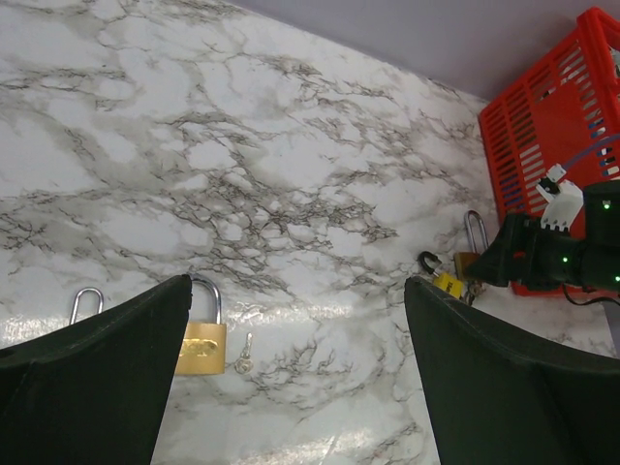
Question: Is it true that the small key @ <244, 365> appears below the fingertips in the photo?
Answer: Yes

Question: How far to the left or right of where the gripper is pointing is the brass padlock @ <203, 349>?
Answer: Left: 103 mm

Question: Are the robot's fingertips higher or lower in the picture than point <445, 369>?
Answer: Higher

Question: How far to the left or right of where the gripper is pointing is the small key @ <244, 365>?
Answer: Left: 67 mm

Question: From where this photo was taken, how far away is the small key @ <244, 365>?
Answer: Roughly 410 mm

